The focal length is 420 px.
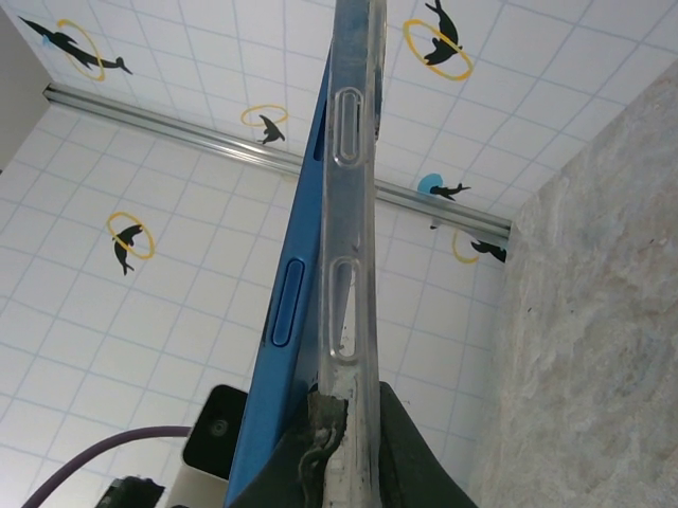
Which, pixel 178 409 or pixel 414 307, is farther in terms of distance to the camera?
pixel 414 307

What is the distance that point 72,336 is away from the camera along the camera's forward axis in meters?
0.682

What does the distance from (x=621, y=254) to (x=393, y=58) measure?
365mm

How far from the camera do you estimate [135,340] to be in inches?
27.20

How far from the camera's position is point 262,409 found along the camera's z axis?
89 mm

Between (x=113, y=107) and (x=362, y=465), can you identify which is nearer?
(x=362, y=465)

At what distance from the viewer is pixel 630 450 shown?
0.330 metres

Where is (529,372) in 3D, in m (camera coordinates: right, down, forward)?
(0.239, 0.151, 0.530)

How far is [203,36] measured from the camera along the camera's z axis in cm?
60.9

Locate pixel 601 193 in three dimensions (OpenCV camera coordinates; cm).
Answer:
(30.9, -7.4, 49.3)

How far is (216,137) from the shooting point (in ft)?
2.672

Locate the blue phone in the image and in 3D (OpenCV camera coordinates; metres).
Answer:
(288, 307), at (-0.012, 0.012, 0.096)

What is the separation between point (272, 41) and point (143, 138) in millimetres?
393

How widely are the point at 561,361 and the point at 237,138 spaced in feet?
2.205

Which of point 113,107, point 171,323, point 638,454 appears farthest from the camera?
point 113,107

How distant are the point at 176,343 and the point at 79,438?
0.194 meters

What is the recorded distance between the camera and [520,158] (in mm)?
649

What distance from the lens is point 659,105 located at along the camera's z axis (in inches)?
17.09

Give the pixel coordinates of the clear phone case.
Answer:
[350,191]
